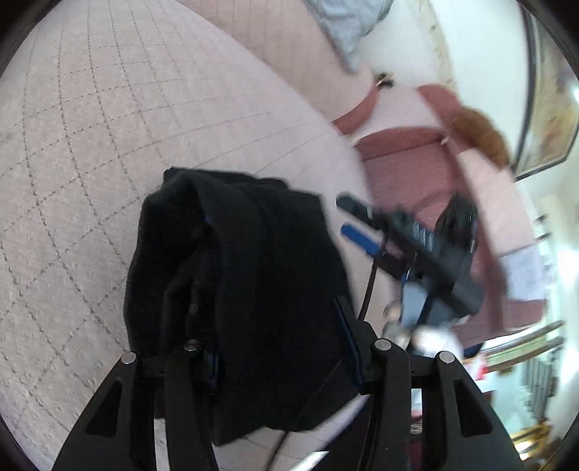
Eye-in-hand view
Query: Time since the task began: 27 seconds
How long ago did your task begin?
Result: 27 seconds ago
Query: Depth to point (149, 361), please. Use inches.
Result: 2.6in
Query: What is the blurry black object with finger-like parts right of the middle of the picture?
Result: It looks like another robot gripper.
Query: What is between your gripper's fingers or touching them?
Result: A piece of black cloth
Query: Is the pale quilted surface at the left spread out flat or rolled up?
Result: Spread out flat
Query: Is the quilted pink cover located at (108, 144) out past 2in from the camera? Yes or no?
Result: yes
Query: What's the as-the-crow-flies distance from point (312, 185) to the quilted pink cover located at (108, 144) (inches)?
Result: 11.1in
Query: Can you tell me which is farther away, point (322, 110) or point (182, 196)?
Result: point (322, 110)
